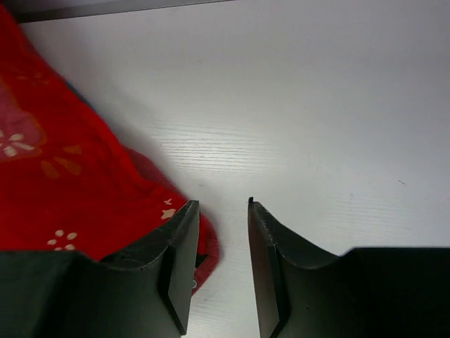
How far is the fingertip position from the red cloth at (75, 193)?
A: 43.1 centimetres
B: 19.9 centimetres
C: 4.2 centimetres
D: 9.2 centimetres
B
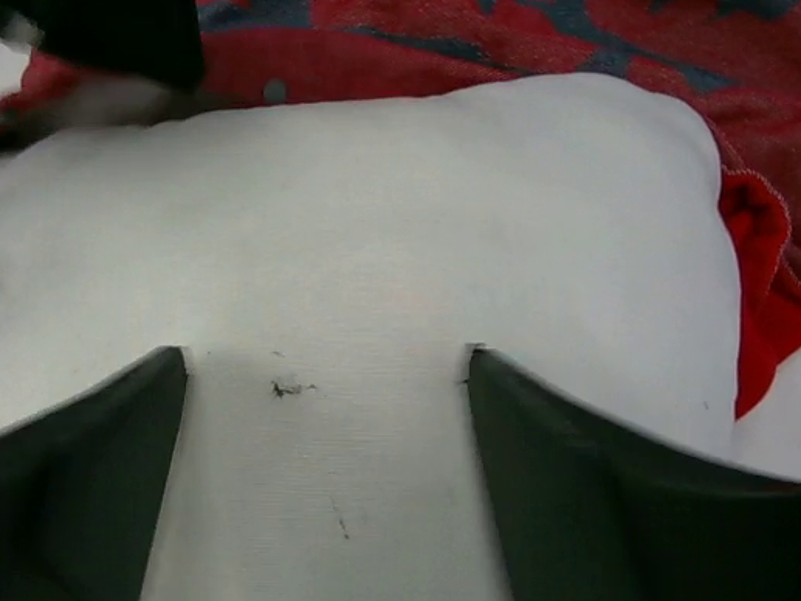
How far is the fingertip position from the red cloth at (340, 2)?
A: 17.1 centimetres
B: 26.6 centimetres
B
